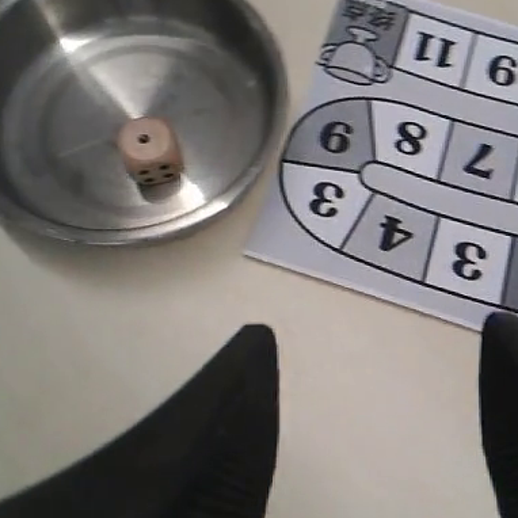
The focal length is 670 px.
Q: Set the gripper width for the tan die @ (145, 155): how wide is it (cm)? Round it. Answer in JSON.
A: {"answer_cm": 3}
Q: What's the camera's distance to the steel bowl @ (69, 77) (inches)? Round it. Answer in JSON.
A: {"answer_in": 16}
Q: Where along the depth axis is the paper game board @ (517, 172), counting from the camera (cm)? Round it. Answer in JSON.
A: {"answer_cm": 41}
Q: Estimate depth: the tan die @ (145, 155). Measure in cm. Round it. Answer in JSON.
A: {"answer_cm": 36}
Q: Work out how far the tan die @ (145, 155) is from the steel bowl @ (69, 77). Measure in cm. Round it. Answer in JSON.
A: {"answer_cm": 9}
